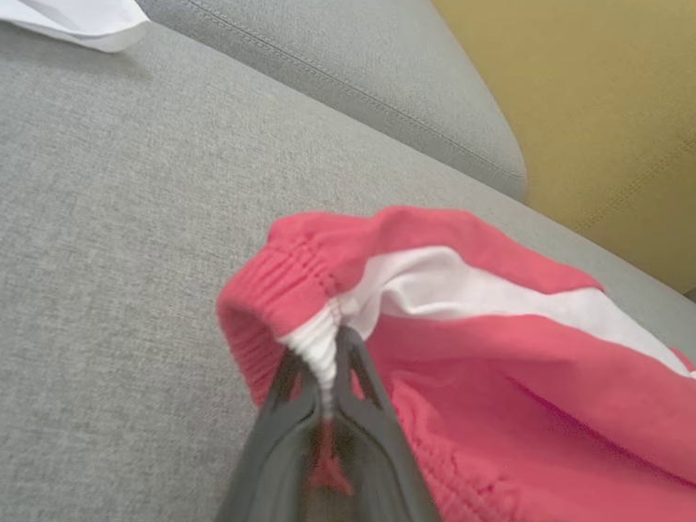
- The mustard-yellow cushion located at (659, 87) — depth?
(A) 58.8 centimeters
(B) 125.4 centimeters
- A
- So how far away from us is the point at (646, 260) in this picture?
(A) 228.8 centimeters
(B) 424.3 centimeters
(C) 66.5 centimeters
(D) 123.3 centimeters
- C
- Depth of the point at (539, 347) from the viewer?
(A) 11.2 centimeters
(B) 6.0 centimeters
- A
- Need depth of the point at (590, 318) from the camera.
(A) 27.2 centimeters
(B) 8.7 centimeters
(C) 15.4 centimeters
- C
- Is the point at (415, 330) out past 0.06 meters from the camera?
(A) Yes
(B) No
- A
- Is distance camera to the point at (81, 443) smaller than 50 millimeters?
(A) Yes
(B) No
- B
